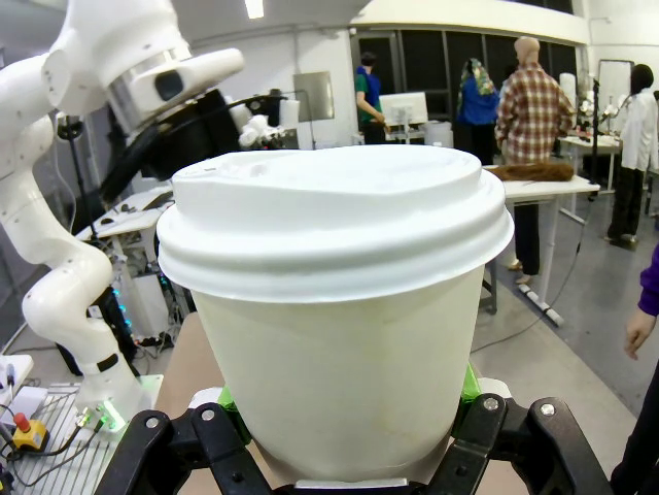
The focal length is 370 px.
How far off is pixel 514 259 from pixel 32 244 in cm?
290.5

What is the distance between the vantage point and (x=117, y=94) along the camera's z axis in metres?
0.261

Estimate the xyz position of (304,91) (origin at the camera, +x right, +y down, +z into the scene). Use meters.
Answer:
(-0.407, -2.631, 5.616)

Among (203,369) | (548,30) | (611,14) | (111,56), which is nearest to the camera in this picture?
(111,56)

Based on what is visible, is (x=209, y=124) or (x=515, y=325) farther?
(x=515, y=325)

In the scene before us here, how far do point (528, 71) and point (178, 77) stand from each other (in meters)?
2.432

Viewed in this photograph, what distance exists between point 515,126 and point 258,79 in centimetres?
460.7

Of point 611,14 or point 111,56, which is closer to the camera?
point 111,56

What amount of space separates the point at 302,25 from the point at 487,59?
11.138 feet

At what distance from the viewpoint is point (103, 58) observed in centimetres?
24.4

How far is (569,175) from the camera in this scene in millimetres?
1723

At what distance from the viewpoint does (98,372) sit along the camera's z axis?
0.677 meters

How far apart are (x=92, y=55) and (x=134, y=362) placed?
7.988 ft

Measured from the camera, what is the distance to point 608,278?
2351mm

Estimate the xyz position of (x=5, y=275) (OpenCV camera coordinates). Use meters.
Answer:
(-3.359, 0.207, 2.831)

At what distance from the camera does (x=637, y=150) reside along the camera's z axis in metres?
2.439

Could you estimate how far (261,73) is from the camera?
18.137 feet

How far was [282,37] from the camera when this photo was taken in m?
5.338

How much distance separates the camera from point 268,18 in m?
4.588

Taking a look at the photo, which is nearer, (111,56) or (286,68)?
(111,56)

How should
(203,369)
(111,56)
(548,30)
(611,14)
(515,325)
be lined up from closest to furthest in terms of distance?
1. (111,56)
2. (203,369)
3. (515,325)
4. (611,14)
5. (548,30)

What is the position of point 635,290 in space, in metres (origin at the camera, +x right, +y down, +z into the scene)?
(2.294, 0.258, 2.130)

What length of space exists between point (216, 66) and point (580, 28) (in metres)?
8.407
